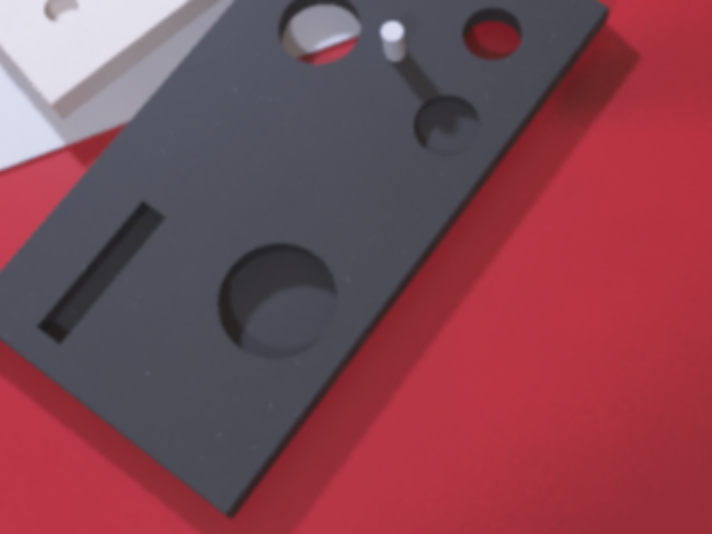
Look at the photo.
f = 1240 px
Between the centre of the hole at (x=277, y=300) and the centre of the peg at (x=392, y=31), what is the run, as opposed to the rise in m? 0.08 metres
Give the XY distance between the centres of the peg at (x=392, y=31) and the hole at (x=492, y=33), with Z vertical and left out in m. 0.03 metres
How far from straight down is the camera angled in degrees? 19 deg
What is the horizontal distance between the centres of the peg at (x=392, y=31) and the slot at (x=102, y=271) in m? 0.10 metres
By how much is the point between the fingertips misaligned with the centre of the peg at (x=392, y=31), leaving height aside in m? 0.16 metres
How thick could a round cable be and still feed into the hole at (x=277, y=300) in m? 0.03 metres
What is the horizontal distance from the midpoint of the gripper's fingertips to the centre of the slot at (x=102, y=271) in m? 0.14 metres
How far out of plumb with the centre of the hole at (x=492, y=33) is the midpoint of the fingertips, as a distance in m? 0.16 metres
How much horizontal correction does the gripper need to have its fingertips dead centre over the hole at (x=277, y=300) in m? 0.10 metres
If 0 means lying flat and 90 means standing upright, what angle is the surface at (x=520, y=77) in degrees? 0 deg
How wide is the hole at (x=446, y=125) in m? 0.02 metres
